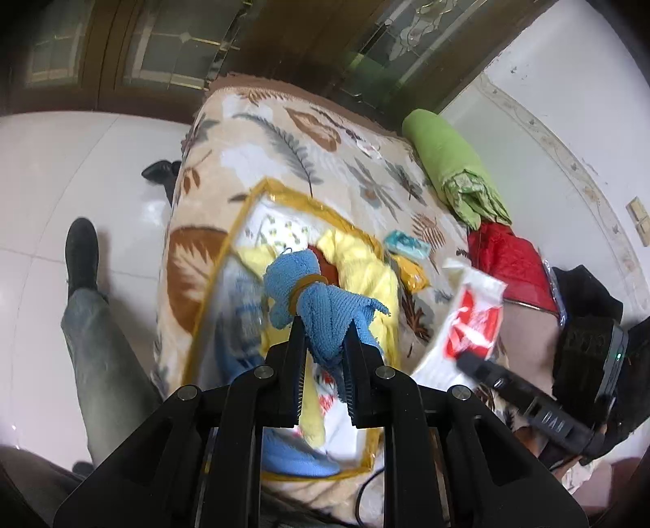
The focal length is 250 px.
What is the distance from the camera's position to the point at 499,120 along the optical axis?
0.83 meters

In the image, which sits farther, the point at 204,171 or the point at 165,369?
the point at 204,171

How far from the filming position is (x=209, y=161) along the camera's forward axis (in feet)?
1.03

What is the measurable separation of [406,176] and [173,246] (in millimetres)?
632

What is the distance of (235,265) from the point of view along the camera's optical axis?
0.23m

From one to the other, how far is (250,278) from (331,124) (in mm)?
496

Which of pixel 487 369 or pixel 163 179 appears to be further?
pixel 163 179

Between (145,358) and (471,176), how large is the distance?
972 millimetres

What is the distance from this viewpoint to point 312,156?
42.7 centimetres

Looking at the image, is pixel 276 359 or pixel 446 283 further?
pixel 446 283

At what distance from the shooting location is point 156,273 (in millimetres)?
578

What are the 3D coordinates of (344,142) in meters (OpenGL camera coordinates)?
(0.052, 0.288, -0.533)

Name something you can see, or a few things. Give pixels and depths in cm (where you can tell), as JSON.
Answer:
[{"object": "yellow-rimmed clear storage bag", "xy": [244, 211]}, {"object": "blue towel", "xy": [321, 305], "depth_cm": 11.5}, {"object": "green folded cloth", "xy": [451, 163], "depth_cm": 59.4}, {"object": "teal packet", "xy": [406, 244], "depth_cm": 41.0}, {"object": "red cloth", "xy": [508, 260], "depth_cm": 55.1}, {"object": "leaf-patterned blanket", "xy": [325, 134], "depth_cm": 49.6}]

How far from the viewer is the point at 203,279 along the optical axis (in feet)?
0.77

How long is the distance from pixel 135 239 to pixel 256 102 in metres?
0.51

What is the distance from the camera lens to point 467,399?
0.06 metres

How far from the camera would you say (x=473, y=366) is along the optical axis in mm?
154

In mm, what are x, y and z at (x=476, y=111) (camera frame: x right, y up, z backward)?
(800, 800, -932)
